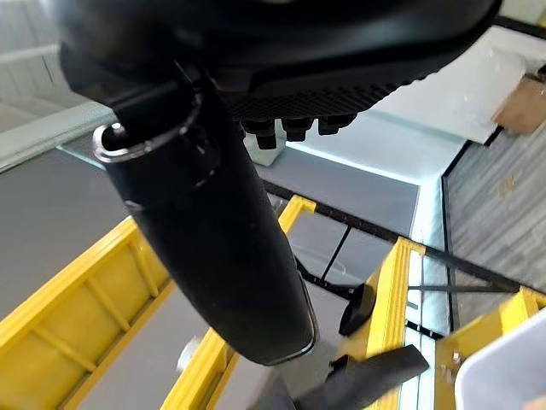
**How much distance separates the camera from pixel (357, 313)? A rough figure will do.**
roughly 79 cm

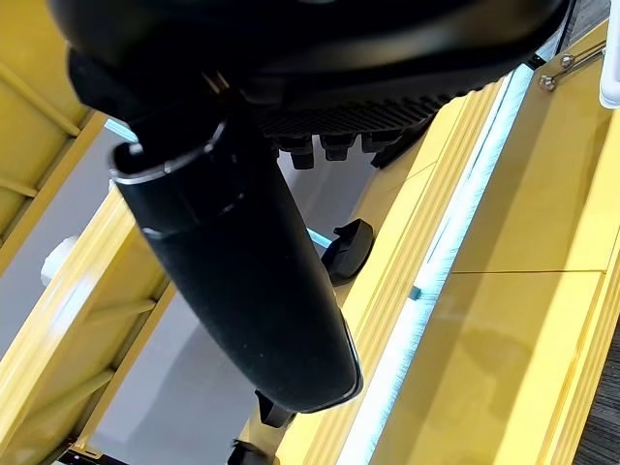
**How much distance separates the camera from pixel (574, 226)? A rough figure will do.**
roughly 62 cm

